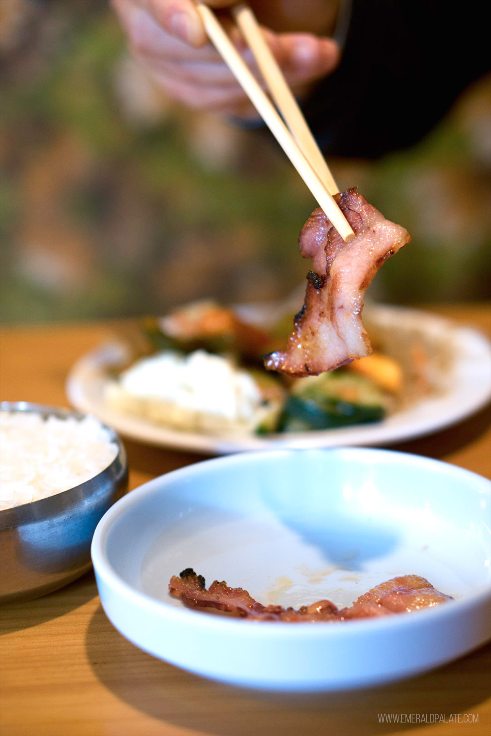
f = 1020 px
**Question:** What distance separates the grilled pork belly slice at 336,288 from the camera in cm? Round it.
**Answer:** It's 38 centimetres away.

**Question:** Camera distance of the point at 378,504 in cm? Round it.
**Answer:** It's roughly 41 centimetres from the lens.

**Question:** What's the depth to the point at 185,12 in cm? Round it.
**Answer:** 47 centimetres.

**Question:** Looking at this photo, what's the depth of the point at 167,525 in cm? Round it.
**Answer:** Close to 40 centimetres.

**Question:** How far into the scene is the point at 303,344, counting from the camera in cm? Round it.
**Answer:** It's about 39 centimetres away.

